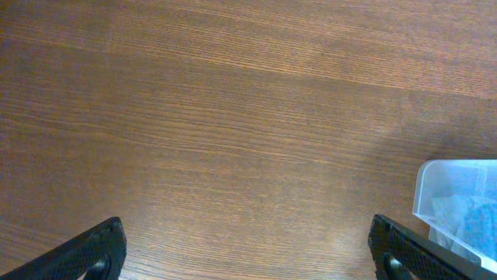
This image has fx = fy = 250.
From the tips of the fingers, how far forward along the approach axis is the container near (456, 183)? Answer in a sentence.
Counting only the direction the gripper points, the container near (456, 183) is ahead of the jaw tips by 17.6 cm.
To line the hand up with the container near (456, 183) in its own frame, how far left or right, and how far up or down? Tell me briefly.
Shift 24.8 cm right and 10.6 cm down.
